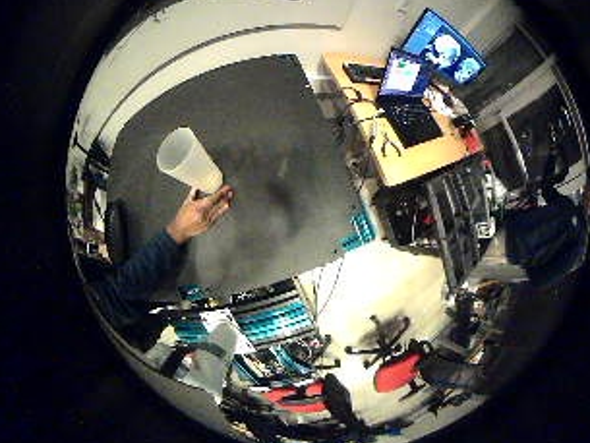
1. what is distance of the point at (356, 204) to the camera
1. 22.9 cm
2. 37.3 cm
3. 60.8 cm
4. 99.2 cm
2. 37.3 cm
2. Distance of the point at (223, 242) from the lens?
1. 20.1 cm
2. 37.5 cm
2. 37.5 cm
3. distance from camera to the point at (225, 132)?
1. 84.5 cm
2. 38.6 cm
3. 184.8 cm
4. 17.6 cm
2. 38.6 cm
4. The point at (364, 161) is how far from the camera?
1. 364.2 cm
2. 202.3 cm
3. 62.5 cm
4. 112.4 cm
4. 112.4 cm
5. The point at (229, 175) or the point at (202, 200): which one is nearer the camera?
1. the point at (229, 175)
2. the point at (202, 200)
2. the point at (202, 200)
6. Estimate depth: the point at (389, 267).
1. 117.2 cm
2. 65.5 cm
1. 117.2 cm
